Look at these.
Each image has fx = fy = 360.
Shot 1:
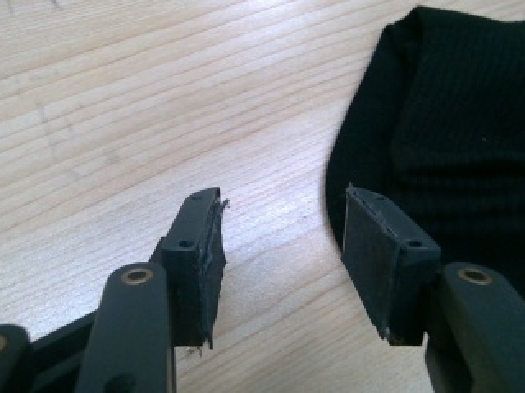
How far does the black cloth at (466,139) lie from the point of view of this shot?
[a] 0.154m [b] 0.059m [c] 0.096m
[a]
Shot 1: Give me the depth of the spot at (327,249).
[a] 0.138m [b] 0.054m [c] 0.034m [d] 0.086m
[a]
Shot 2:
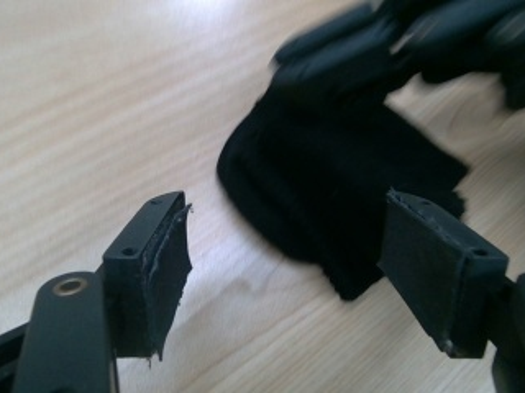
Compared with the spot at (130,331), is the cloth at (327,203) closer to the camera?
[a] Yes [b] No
[b]
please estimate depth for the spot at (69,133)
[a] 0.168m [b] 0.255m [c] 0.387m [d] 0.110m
[a]
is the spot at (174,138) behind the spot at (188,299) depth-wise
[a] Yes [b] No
[a]
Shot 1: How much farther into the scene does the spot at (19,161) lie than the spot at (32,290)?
0.021m
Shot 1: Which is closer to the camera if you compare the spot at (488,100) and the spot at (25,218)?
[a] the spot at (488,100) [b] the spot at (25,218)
[b]
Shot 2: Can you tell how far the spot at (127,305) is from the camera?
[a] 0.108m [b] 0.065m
[b]
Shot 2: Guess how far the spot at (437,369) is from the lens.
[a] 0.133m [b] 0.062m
[a]
